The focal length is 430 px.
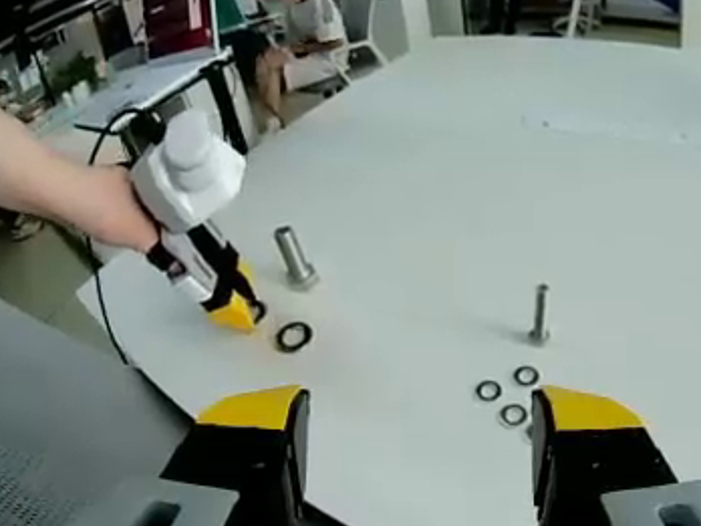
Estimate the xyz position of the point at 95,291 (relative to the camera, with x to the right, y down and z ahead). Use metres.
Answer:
(-0.359, 0.051, 0.523)

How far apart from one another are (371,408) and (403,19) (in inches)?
152.02

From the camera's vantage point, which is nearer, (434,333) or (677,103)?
(434,333)

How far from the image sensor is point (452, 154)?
0.568 metres

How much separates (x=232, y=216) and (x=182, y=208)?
0.298 metres

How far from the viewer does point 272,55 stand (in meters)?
2.422

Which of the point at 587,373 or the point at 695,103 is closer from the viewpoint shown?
the point at 587,373

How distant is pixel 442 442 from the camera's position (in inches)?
10.62

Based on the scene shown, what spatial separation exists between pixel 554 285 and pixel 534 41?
3.031 feet

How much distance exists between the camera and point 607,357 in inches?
10.82

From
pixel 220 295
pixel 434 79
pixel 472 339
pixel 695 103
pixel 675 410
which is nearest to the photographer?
pixel 675 410

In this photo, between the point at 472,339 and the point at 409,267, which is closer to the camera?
the point at 472,339

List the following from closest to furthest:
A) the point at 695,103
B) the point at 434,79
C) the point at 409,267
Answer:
the point at 409,267 < the point at 695,103 < the point at 434,79

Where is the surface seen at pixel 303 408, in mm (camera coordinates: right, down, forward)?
(-13, 38, 106)

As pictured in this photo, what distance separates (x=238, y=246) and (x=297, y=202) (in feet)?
0.340

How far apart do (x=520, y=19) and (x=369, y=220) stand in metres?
5.104

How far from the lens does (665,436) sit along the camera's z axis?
21.2 cm

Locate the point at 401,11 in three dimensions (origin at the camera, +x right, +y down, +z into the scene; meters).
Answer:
(0.420, -2.255, 3.334)

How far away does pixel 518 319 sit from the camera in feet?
1.081

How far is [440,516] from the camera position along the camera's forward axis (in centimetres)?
23.0

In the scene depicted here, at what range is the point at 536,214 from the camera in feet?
1.385

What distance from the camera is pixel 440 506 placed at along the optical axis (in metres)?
0.235

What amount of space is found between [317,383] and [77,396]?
25.6 centimetres
